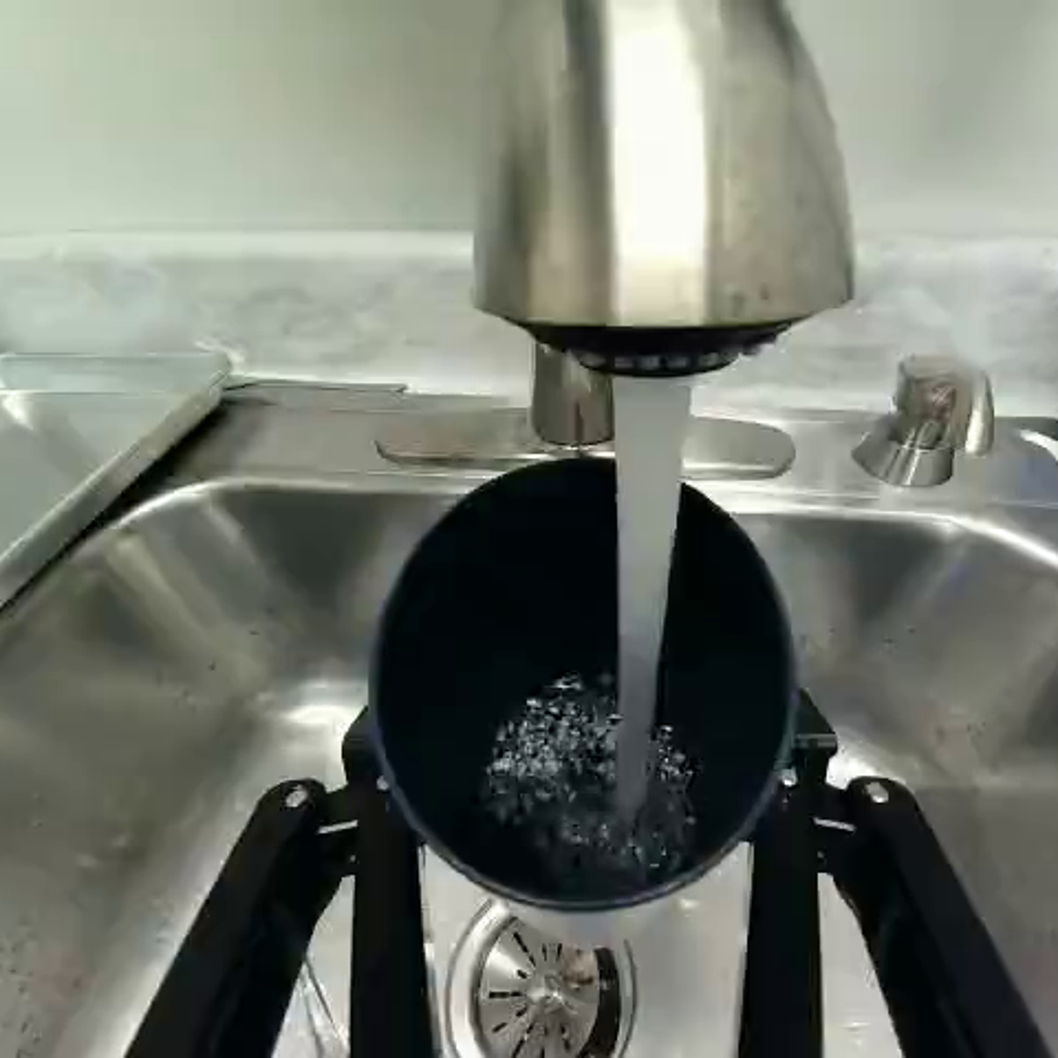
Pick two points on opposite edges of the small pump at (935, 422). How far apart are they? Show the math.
Physical size ≈ 6.9 cm
Opposite edges: (902, 487), (967, 362)
Size in the image = √((967 − 902)² + (487 − 362)²) = 141 px
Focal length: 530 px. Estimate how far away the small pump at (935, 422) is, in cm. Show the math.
Depth = focal length × physical size / size in the image = 530 × 6.9 / 141 = 25.9 cm
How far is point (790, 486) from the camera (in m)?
0.298
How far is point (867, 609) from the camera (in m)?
0.313
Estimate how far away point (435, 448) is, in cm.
32.6
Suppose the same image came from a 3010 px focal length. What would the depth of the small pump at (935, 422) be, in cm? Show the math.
Depth = focal length × physical size / size in the image = 3010 × 6.9 / 141 = 147.3 cm
